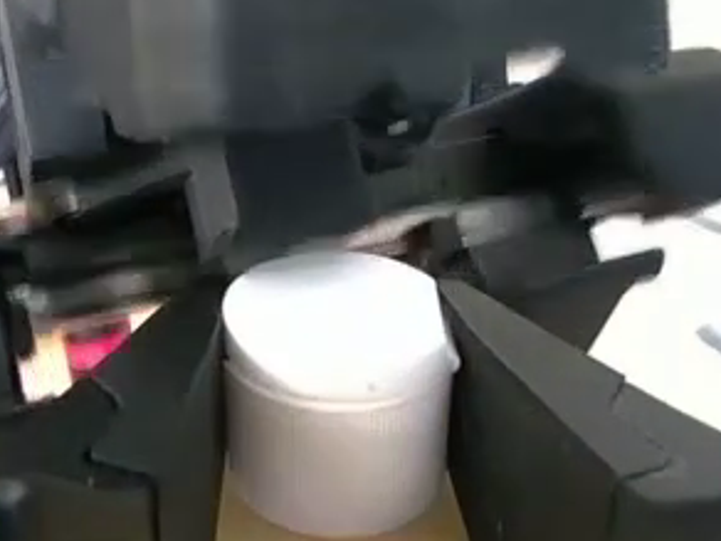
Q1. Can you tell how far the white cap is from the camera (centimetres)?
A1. 9

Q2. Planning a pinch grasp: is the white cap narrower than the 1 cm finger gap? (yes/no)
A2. no

